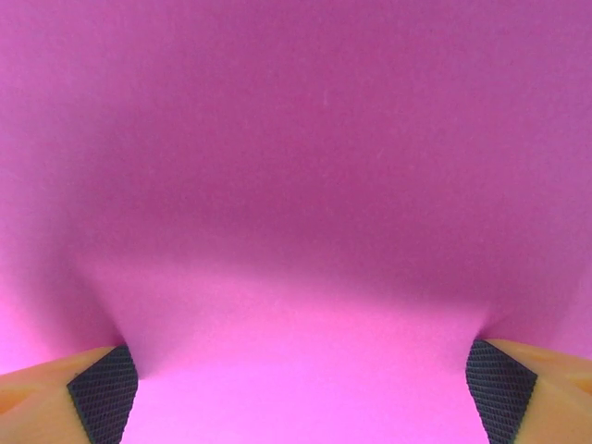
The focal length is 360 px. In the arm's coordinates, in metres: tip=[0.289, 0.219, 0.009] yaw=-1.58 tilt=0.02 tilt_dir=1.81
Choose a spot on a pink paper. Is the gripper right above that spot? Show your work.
Pink paper: pixel (296, 185)
Where the gripper would land: (301, 359)
Gap right in the image: about 0.001 m
Gap up in the image: about 0.048 m
Image right, in the arm's axes = (cos(yaw), sin(yaw)) = (cos(-1.58), sin(-1.58)) = (-0.009, -1.000)
Image up, in the arm's axes = (-sin(yaw), cos(yaw)) = (1.000, -0.009)
Move = gap right * image right + gap up * image up = 0.001 * (-0.009, -1.000) + 0.048 * (1.000, -0.009) = (0.048, -0.001) m
Target = tip + move = (0.289, 0.219) + (0.048, -0.001) = (0.337, 0.218) m
Length of the move = sqrt(0.048^2 + (-0.001)^2) = 0.048 m
Lined up (within 0.02 m)? 0.048 >= 0.02, so no
